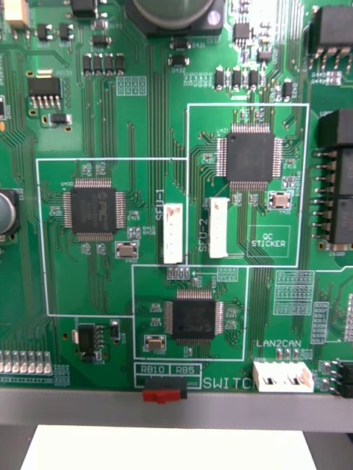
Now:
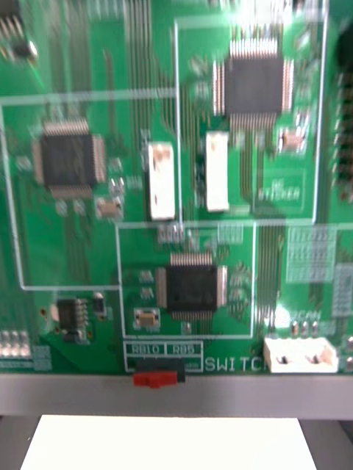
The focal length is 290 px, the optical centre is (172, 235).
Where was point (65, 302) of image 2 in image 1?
[85, 328]
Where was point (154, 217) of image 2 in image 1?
[166, 262]
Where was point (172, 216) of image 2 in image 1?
[180, 261]
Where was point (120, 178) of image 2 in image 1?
[137, 227]
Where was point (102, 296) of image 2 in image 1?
[117, 323]
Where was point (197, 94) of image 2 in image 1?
[204, 162]
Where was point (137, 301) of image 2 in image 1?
[147, 328]
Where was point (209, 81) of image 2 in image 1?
[214, 152]
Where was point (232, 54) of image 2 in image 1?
[233, 132]
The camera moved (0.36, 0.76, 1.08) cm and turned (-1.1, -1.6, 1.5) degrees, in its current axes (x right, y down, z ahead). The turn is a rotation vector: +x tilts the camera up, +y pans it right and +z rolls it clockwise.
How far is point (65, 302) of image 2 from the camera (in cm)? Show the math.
Match in image 1: (85, 328)
Lens distortion: small
With the camera's turn undone = (85, 328) rotated by (1.1, 1.6, -1.5) degrees = (97, 323)
Shift in x = 97 - 65 = 32 px
Pixels from centre = 97 - 172 = -75 px
Depth = (focal length · move right - pixels from centre · move ahead) / shift = (290 · 0.36 - (-75) · 1.08) / 32 = (104.4 - (-81)) / 32 = 185.4 / 32 = 5.8 cm
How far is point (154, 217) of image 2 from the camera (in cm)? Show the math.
Match in image 1: (166, 262)
Lens distortion: small
With the camera's turn undone = (166, 262) rotated by (1.1, 1.6, -1.5) degrees = (175, 256)
Shift in y = 256 - 217 = 39 px
Pixels from centre = 256 - 235 = 21 px
Depth = (focal length · move down - pixels from centre · move ahead) / shift = (290 · 0.76 - 21 · 1.08) / 39 = (220.4 - 22.68) / 39 = 197.72 / 39 = 5.1 cm
